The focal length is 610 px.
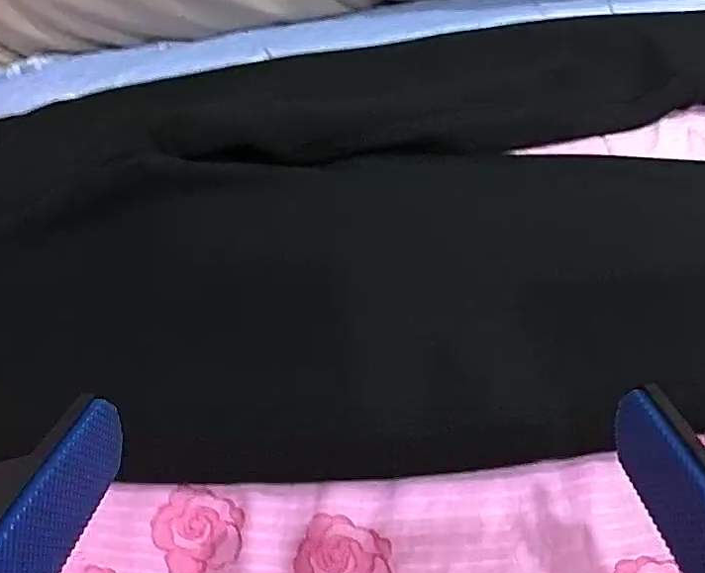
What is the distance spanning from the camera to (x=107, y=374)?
10.44 inches

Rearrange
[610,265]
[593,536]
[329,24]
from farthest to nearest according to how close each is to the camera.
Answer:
[329,24] > [610,265] > [593,536]

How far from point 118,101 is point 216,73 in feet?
0.273

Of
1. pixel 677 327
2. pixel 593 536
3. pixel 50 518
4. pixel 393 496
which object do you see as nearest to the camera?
pixel 50 518

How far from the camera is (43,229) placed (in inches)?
13.53

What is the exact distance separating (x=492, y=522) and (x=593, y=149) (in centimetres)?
24.1

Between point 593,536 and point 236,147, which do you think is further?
point 236,147

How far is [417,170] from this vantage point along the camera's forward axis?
333mm

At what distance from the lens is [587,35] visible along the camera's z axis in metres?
0.417

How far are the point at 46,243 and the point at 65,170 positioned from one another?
7.0 centimetres

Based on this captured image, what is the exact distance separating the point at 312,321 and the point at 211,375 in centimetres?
5.1

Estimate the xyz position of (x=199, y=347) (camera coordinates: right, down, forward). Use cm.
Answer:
(-6.9, 2.9, 27.0)

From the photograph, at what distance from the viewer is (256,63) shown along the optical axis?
46.5cm

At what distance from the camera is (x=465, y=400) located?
0.233m

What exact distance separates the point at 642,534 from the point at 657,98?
292mm

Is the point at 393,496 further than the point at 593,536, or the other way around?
the point at 393,496

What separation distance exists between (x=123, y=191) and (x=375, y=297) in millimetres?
176

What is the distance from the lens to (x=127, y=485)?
229mm

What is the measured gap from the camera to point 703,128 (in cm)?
33.9

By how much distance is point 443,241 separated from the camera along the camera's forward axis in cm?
29.5

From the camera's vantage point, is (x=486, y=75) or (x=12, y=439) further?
(x=486, y=75)

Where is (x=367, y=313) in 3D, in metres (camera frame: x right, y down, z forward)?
(0.007, 0.012, 0.271)

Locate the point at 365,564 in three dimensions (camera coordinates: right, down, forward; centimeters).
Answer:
(0.4, 9.8, 19.6)
